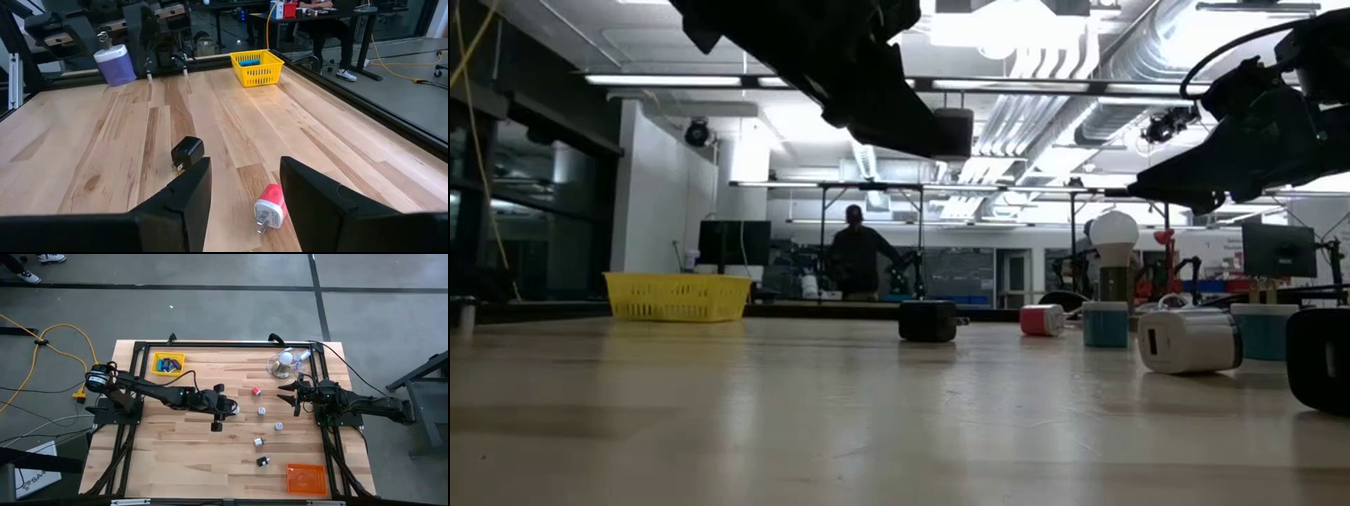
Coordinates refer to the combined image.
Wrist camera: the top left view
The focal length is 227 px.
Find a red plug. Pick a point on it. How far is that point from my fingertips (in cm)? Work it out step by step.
Where the fingertips would meet: at (249, 165), depth: about 10.9 cm
Red plug: at (270, 205), depth: about 22.1 cm
Forward = object depth - fingertip depth = 22.1 - 10.9 = 11.2 cm
Right of the fingertips: about 3.1 cm
Down from the fingertips: about 5.9 cm
Straight-line distance = sqrt(forward^2 + right^2 + down^2) = sqrt(11.2^2 + 3.1^2 + 5.9^2) = 13.0 cm
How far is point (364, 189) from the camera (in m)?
0.272
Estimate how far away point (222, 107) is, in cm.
50.3
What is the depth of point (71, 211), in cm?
27.3
